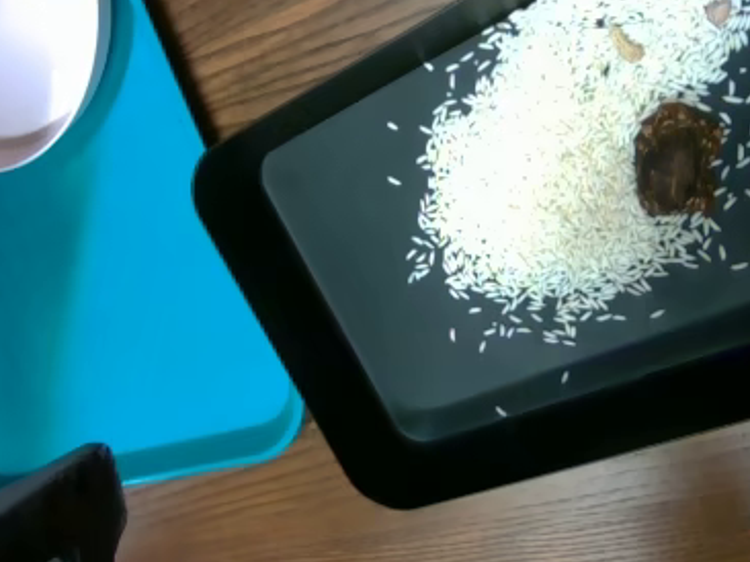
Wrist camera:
What would a ruler say the brown scrap at column 679, row 138 is, lengthwise? In cm, please. Round it. Format: JSON
Answer: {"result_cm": 4}
the brown scrap at column 679, row 138, width
In cm, please. Round it. Format: JSON
Answer: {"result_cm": 3}
What's the distance from my viewpoint to the brown scrap at column 679, row 138? In cm, please. Round it. Format: JSON
Answer: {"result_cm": 26}
